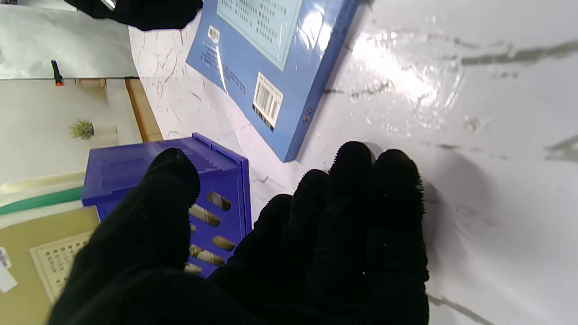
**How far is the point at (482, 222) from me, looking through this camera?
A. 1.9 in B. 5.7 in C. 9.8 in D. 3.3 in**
D

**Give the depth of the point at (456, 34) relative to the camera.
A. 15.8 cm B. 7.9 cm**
B

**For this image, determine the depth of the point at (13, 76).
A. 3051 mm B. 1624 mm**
B

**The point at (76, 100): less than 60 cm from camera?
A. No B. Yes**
A

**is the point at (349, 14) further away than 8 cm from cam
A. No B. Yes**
B

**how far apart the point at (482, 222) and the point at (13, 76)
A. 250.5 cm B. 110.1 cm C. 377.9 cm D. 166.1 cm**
A

